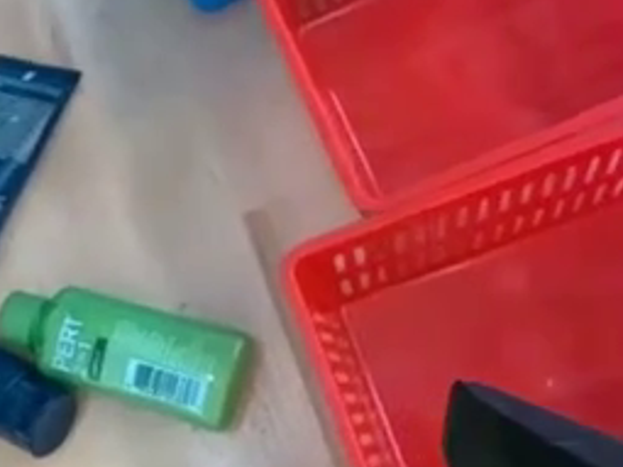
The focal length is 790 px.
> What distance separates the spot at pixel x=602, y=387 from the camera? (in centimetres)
29.9
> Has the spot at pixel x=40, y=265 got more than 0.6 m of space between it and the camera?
No
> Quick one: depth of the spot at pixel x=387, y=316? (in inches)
12.2
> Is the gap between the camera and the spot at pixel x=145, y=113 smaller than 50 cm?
Yes
